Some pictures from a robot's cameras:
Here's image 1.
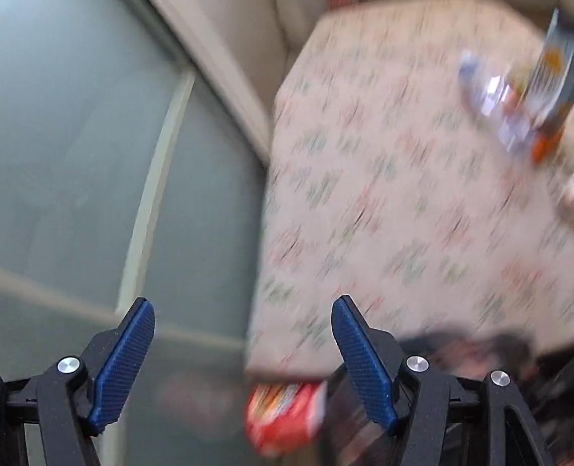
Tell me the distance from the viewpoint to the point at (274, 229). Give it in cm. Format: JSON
{"answer_cm": 38.8}

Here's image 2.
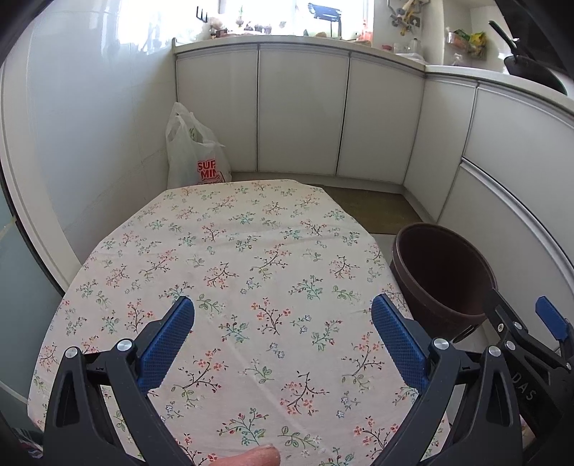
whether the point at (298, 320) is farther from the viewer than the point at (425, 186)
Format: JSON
{"answer": false}

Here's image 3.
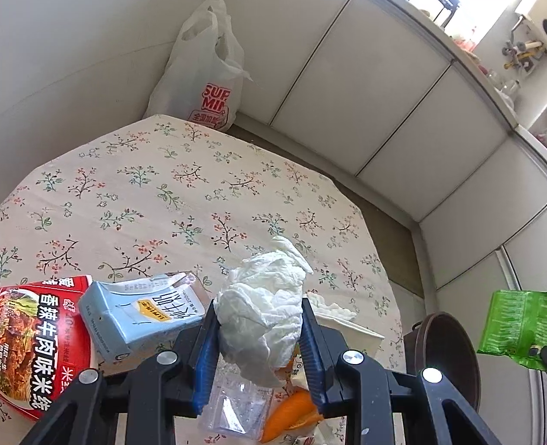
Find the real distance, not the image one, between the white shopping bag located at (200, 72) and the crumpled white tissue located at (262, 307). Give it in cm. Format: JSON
{"answer_cm": 76.1}

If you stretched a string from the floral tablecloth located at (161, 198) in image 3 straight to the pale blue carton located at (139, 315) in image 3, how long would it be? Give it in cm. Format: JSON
{"answer_cm": 19.9}

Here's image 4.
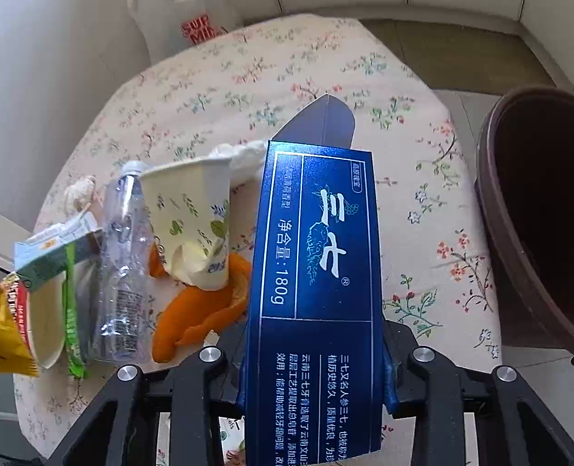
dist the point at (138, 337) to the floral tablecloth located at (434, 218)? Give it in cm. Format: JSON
{"answer_cm": 22.7}

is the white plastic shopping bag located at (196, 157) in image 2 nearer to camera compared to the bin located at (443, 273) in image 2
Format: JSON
{"answer": false}

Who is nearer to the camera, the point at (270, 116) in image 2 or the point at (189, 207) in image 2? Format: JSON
{"answer": "point at (189, 207) in image 2"}

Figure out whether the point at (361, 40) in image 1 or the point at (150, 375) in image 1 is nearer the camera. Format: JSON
{"answer": "point at (150, 375) in image 1"}

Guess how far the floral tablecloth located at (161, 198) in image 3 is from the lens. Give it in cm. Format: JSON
{"answer_cm": 32.4}

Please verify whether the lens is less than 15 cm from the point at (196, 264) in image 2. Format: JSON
{"answer": false}

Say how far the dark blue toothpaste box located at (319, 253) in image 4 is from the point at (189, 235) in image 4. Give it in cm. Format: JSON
{"answer_cm": 11.1}

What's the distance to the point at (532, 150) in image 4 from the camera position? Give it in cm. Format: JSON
{"answer_cm": 22.1}

